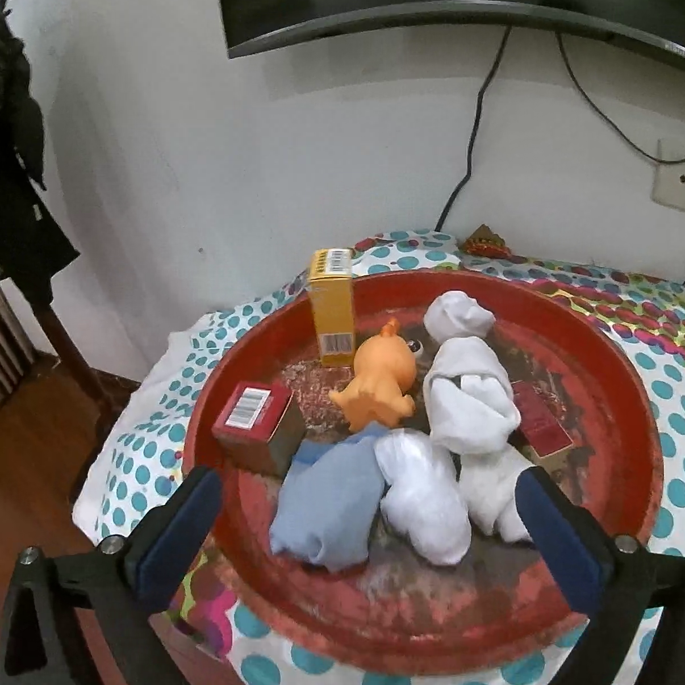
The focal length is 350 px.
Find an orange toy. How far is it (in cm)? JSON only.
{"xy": [384, 360], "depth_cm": 23.3}
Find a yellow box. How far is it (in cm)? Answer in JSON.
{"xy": [330, 268], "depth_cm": 24.9}
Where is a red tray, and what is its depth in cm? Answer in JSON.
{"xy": [396, 614], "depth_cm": 15.2}
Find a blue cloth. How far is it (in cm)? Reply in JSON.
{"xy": [333, 485], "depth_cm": 17.0}
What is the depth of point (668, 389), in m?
0.232
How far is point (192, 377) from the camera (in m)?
0.545
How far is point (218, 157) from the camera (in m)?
0.452
